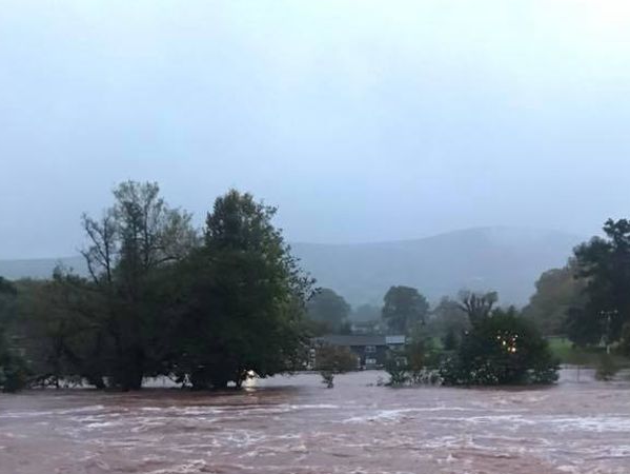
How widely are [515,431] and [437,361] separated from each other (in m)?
20.3

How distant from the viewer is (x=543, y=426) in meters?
20.2

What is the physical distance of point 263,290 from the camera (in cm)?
3985

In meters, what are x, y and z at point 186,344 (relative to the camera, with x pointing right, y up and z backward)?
(-5.42, -4.56, -39.43)

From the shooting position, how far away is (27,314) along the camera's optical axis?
44933 mm

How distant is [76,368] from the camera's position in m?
42.8

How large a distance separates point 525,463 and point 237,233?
31.1 metres

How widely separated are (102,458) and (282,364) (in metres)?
24.3

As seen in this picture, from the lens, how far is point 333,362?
4658cm

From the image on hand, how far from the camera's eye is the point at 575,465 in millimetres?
14231

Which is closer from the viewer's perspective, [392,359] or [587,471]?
[587,471]

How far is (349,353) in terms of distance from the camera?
60.3 metres

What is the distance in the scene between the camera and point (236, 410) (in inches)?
1072

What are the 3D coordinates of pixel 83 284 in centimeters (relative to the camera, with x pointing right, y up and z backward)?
(-1066, -221, -4302)

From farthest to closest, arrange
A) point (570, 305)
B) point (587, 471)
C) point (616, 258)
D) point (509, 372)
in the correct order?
point (570, 305), point (616, 258), point (509, 372), point (587, 471)

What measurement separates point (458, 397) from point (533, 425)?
9.89 metres

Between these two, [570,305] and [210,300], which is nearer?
[210,300]

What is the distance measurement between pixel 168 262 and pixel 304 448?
1107 inches

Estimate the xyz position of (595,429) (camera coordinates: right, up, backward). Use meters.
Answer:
(5.83, -3.99, -19.33)

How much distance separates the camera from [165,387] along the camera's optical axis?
145 ft

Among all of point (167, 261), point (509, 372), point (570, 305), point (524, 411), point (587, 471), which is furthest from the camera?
point (570, 305)

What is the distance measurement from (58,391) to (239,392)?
907cm

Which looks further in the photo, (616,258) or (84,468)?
(616,258)
